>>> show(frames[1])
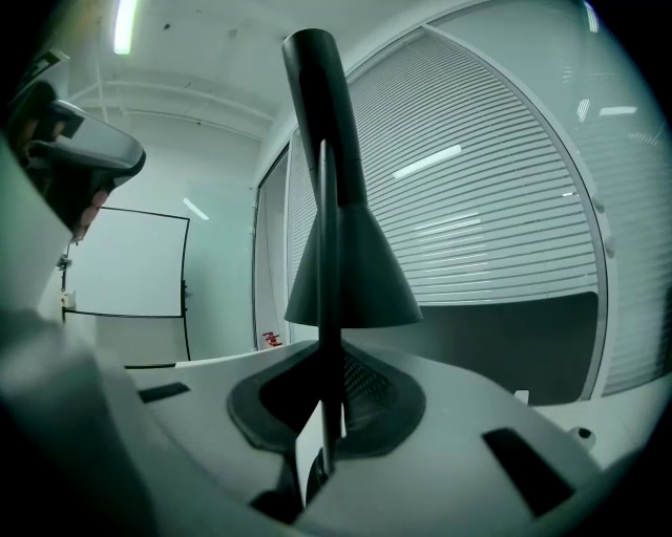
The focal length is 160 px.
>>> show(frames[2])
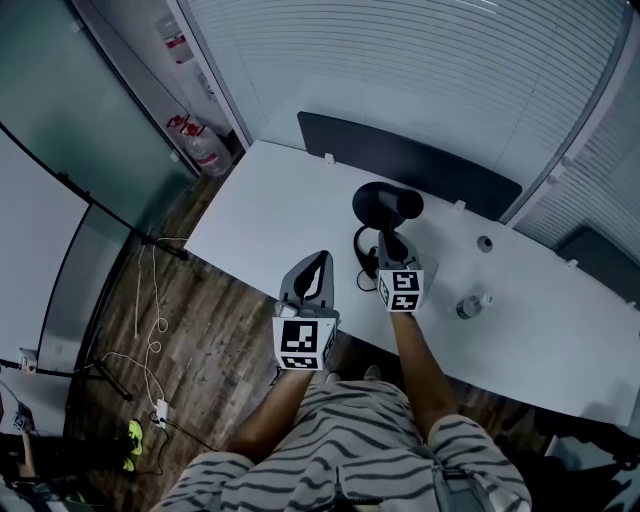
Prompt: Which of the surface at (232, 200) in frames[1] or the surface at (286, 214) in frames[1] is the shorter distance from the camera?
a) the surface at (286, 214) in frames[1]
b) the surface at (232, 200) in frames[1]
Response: a)

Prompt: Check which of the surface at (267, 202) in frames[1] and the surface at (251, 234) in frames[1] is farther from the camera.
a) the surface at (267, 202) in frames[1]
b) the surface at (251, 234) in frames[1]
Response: a)

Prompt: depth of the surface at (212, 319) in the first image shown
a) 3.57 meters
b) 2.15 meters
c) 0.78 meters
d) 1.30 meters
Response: d)

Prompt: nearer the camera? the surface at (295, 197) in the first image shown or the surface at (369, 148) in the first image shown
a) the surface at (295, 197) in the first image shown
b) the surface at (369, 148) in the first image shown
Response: b)

